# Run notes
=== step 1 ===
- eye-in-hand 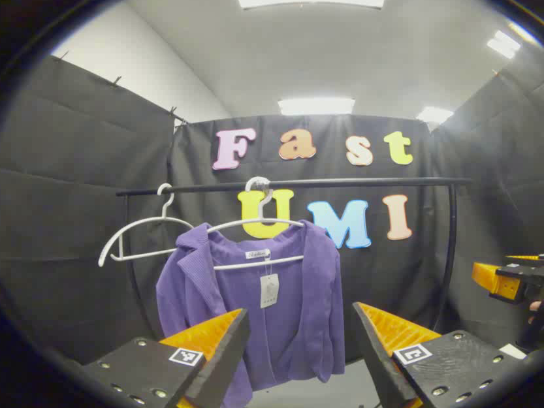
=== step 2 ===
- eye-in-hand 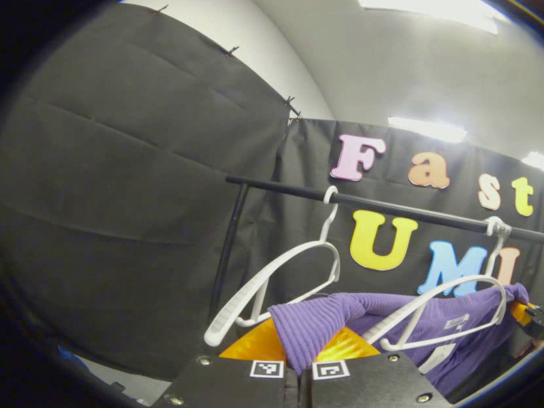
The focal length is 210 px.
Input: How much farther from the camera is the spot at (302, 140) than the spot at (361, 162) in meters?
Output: 0.22 m
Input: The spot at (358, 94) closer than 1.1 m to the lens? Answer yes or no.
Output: No
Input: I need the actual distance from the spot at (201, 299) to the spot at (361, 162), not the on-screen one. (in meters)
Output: 1.28 m
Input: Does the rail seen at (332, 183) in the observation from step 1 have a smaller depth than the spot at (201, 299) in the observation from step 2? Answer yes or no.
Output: Yes
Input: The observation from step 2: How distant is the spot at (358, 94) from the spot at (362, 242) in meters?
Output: 2.98 m
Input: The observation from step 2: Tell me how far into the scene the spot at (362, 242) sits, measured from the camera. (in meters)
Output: 0.99 m
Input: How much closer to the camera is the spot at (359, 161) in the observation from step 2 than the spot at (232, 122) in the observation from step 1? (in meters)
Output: 0.37 m
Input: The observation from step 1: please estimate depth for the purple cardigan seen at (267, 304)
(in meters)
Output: 0.45 m
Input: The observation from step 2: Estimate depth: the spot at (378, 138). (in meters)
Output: 1.21 m
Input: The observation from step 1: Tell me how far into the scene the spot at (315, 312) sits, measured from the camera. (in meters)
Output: 0.42 m
